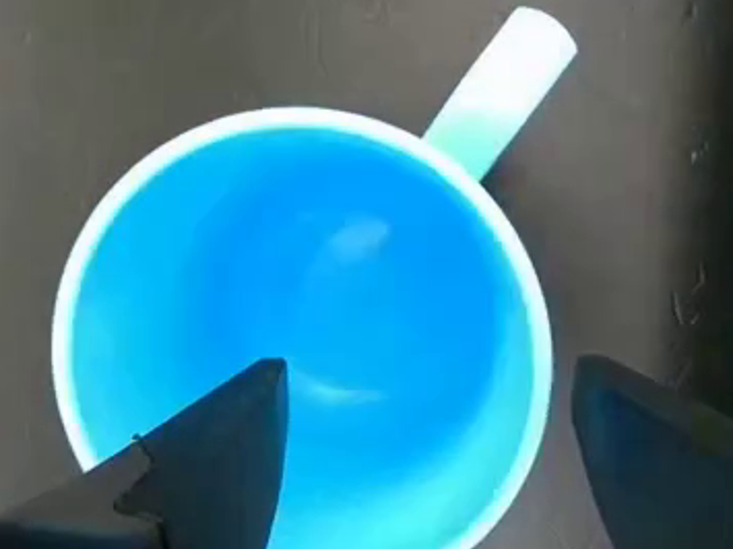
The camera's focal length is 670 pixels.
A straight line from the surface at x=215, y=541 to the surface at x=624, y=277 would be 158 millimetres long.
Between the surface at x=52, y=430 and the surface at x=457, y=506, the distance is 154 millimetres.
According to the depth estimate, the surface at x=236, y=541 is 78 millimetres from the camera.
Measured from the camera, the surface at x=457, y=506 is 126 millimetres away.
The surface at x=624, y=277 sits 196 millimetres from the camera.
